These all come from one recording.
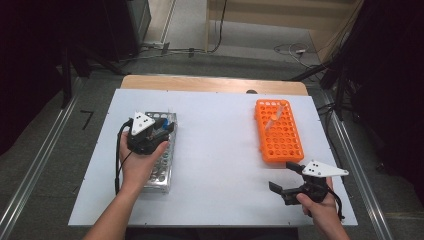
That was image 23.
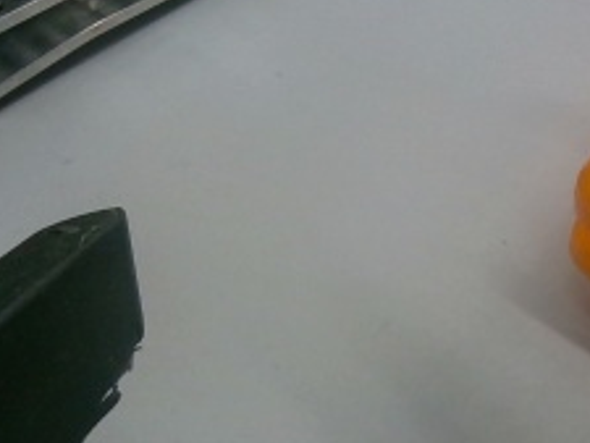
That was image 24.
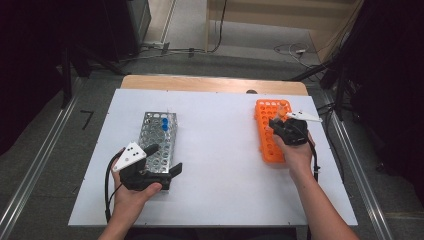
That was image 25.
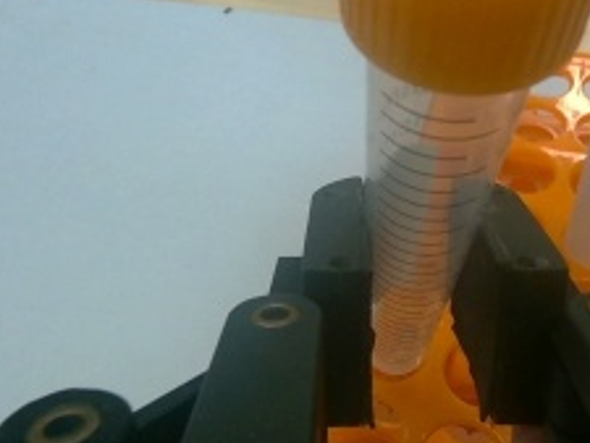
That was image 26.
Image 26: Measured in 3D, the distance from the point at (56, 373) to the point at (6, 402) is 1.7 centimetres.
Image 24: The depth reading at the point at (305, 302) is 20.3 centimetres.
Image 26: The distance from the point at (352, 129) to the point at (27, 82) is 18.1 centimetres.
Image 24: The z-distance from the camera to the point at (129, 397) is 19.7 centimetres.
